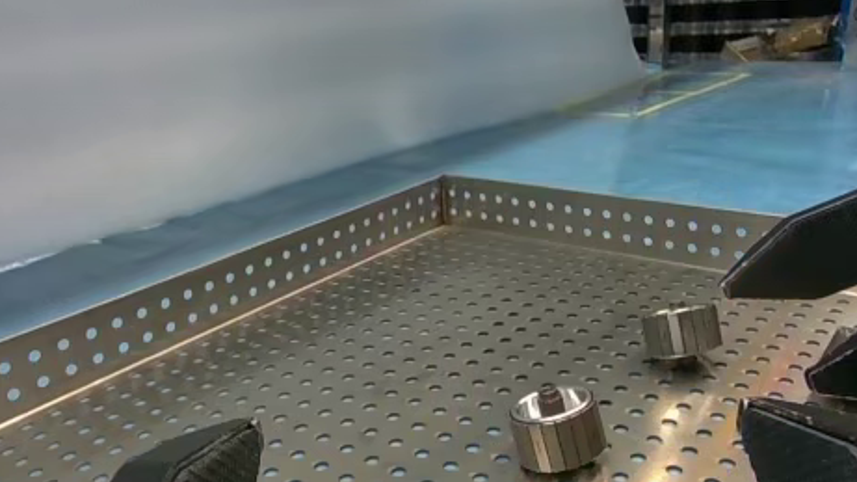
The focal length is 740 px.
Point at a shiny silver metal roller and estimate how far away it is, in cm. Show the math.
Location: (560, 434)
Opposite edges: (513, 438), (600, 416)
Size in pixels = √((600 - 513)² + (438 - 416)²) = 90 px
True size ≈ 3.7 cm
Depth = focal length × true size / size in pixels = 740 × 3.7 / 90 = 30.4 cm
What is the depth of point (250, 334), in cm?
44.9
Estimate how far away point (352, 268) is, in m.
0.53
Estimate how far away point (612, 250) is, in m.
0.52
